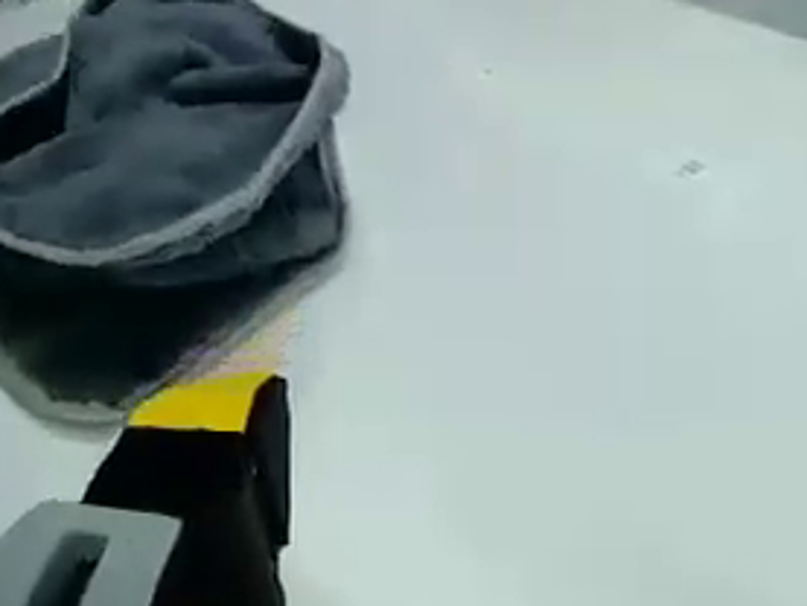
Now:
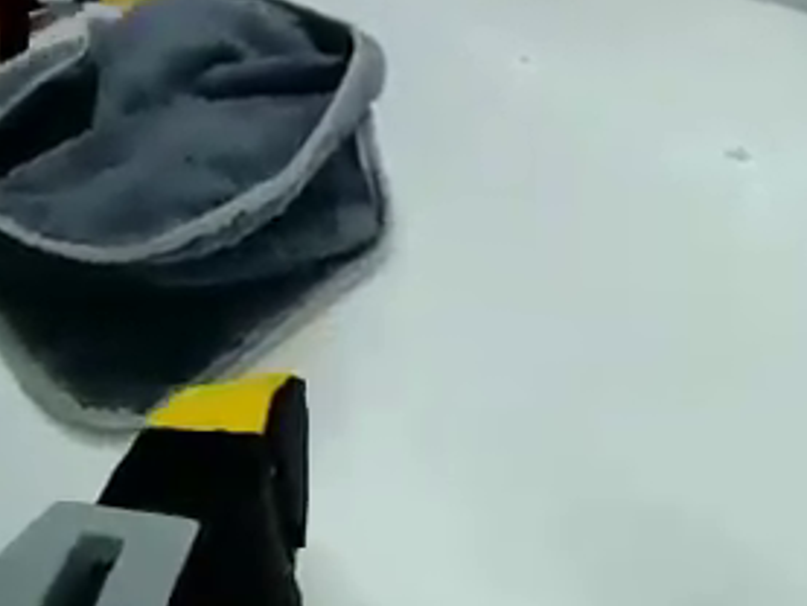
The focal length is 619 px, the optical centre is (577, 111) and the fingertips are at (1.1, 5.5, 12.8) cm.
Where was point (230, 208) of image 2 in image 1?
[198, 215]
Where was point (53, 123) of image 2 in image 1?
[28, 129]
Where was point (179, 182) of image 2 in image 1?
[149, 186]
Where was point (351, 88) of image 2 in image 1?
[316, 98]
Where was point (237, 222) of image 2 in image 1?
[204, 229]
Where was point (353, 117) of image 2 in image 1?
[317, 127]
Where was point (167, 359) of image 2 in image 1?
[136, 355]
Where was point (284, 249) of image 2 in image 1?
[247, 252]
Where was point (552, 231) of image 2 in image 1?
[509, 241]
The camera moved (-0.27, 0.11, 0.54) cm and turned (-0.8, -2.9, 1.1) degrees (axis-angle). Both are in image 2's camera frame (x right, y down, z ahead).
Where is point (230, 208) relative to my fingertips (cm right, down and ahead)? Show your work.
In image 1: (198, 215)
Lens distortion: too large to triangulate
Depth ≈ 14.5 cm
Right of the camera ≈ -9.3 cm
Down from the camera ≈ 2.6 cm
Offset = (right, down, depth) - fingertips = (-9.3, 2.6, 14.5) - (1.1, 5.5, 12.8) = (-10.4, -2.9, 1.7) cm
Between the fingers? no
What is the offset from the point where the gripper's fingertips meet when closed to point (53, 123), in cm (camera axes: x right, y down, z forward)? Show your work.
In image 1: (28, 129)
Lens distortion: too large to triangulate
Depth ≈ 20.1 cm
Right of the camera ≈ -23.2 cm
Down from the camera ≈ 0.5 cm
Offset = (right, down, depth) - fingertips = (-23.2, 0.5, 20.1) - (1.1, 5.5, 12.8) = (-24.3, -5.0, 7.3) cm
Between the fingers? no
